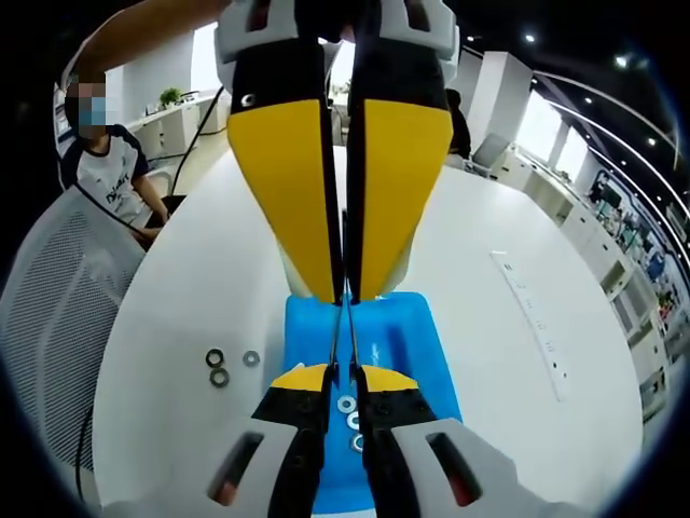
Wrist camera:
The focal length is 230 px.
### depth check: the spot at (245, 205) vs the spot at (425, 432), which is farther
spot at (245, 205)

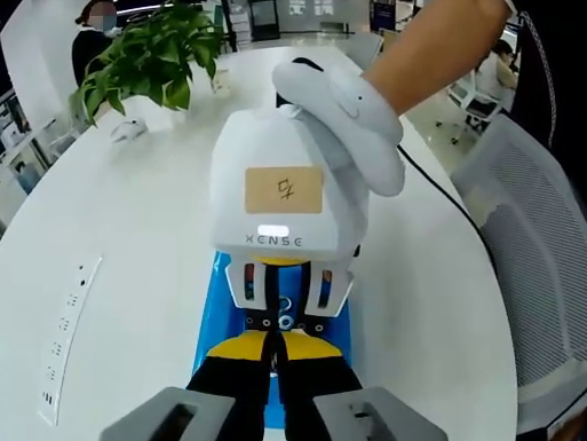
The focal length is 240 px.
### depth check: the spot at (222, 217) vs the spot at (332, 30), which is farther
spot at (332, 30)

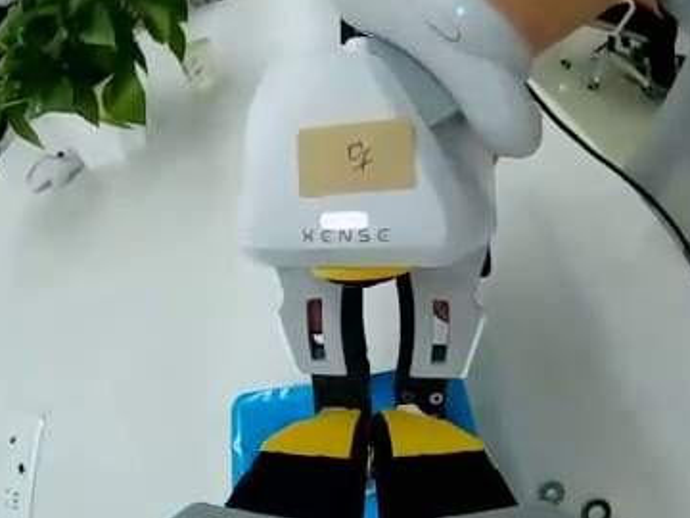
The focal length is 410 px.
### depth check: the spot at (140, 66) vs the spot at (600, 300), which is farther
spot at (140, 66)

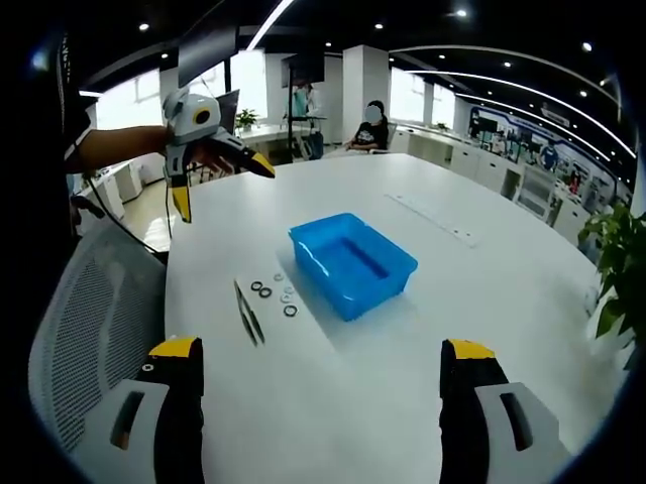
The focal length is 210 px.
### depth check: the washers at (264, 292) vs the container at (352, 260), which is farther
container

